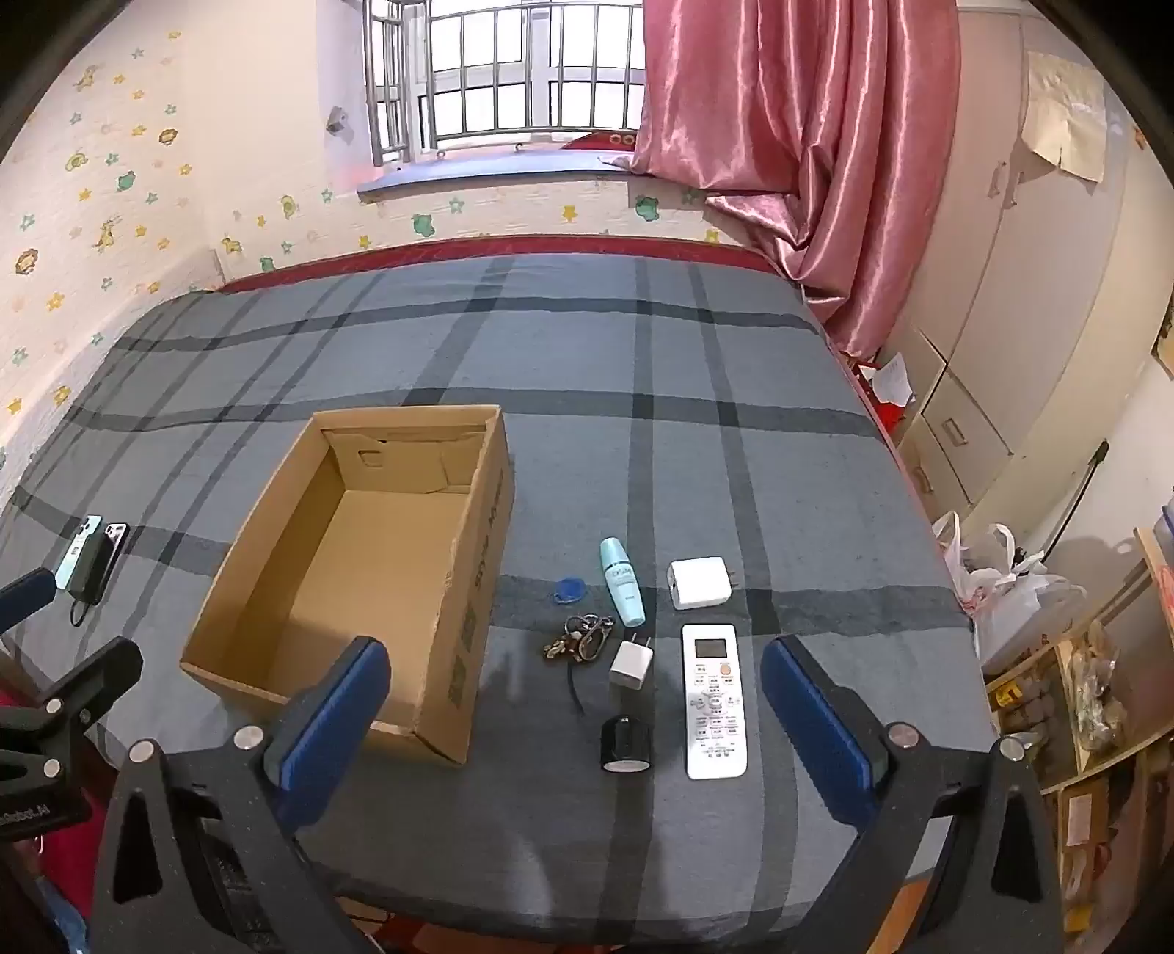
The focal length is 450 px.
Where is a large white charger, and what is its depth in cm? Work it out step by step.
Pixel: (700, 582)
Endpoints: (696, 558), (702, 608)
Span in the image = √((702 - 696)² + (608 - 558)²) = 50 px
Physical span ≈ 4.5 cm
Distance from the camera = focal length × physical span / span in the image = 450 × 4.5 / 50 = 40.5 cm
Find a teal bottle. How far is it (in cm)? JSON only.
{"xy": [623, 580], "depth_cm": 39.2}
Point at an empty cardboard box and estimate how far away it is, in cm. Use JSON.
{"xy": [221, 665], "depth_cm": 27.0}
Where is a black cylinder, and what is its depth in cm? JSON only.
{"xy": [624, 745], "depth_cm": 29.0}
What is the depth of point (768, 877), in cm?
22.9
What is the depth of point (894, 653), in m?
0.33
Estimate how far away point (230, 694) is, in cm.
23.9
